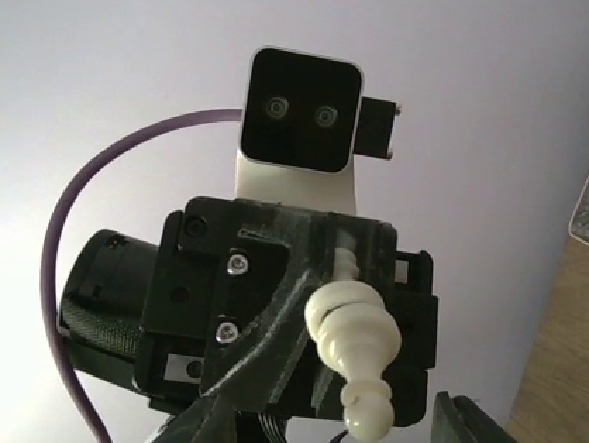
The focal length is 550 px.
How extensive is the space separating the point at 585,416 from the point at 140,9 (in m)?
0.68

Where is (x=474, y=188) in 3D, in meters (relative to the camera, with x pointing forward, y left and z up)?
(0.701, -0.233, 0.043)

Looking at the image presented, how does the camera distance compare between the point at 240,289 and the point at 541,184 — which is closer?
the point at 240,289

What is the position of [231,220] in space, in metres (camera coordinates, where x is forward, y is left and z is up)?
(0.185, 0.021, 0.000)

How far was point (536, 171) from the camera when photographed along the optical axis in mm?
700

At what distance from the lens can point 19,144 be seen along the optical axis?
703mm

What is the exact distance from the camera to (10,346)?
27.72 inches

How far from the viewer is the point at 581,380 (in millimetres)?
511

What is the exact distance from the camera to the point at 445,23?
2.301ft

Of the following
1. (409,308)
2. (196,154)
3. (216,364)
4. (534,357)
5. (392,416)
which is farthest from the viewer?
(196,154)

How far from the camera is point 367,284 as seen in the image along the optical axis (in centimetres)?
10.9

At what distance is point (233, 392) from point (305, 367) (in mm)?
25

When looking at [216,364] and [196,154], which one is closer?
[216,364]

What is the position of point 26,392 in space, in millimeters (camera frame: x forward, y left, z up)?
(705, 338, -217)

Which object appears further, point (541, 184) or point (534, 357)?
point (541, 184)

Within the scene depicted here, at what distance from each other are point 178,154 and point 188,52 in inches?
5.08

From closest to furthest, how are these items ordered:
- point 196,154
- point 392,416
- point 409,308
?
1. point 392,416
2. point 409,308
3. point 196,154

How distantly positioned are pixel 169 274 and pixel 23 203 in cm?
59.1

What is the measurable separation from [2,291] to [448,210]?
0.57 meters

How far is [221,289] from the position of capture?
0.17 meters

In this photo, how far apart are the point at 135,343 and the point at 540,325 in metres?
0.52

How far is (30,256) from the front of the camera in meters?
0.70

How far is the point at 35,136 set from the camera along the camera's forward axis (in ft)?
2.30
